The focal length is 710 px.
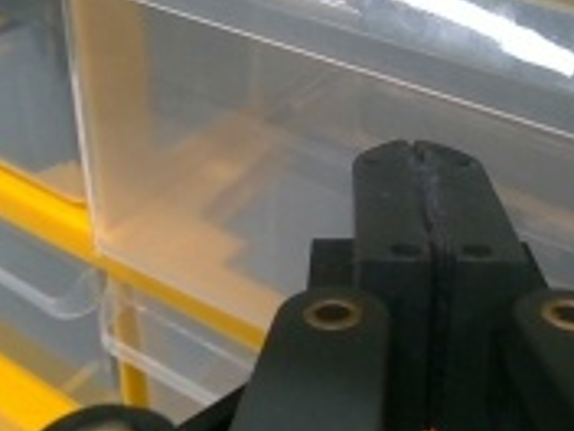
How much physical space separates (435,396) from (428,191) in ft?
0.100

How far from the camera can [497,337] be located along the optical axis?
0.082 meters

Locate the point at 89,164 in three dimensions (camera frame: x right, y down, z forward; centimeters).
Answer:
(-4.3, -1.1, 16.1)

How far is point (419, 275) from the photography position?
0.272ft

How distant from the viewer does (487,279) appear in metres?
0.082

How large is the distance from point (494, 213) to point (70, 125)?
0.361 ft

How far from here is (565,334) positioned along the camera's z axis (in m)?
0.070

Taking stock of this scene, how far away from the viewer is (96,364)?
22.4cm

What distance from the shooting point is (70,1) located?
0.451 ft

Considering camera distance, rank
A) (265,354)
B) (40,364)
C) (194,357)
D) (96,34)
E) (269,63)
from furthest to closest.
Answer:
(40,364)
(194,357)
(96,34)
(269,63)
(265,354)

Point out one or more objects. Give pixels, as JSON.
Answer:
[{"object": "clear drawer", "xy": [399, 102]}]

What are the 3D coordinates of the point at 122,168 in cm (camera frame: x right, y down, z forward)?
(-3.5, -1.0, 15.9)

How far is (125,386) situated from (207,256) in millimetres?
67

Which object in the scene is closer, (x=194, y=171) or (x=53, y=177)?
(x=194, y=171)

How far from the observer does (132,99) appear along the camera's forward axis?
0.485 feet

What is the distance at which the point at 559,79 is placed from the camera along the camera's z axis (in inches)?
3.42

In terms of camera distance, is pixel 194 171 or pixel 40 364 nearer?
pixel 194 171

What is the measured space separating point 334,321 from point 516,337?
20 millimetres
